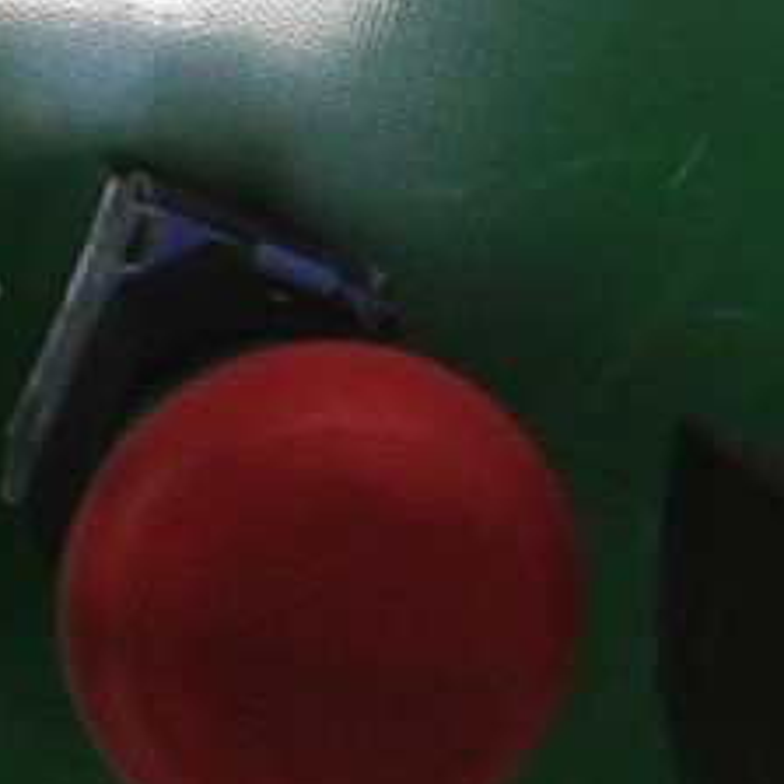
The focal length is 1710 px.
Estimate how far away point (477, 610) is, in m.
0.13
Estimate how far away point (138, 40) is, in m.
0.19
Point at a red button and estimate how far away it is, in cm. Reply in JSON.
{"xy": [327, 579], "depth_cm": 12.9}
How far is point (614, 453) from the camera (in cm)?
20.6
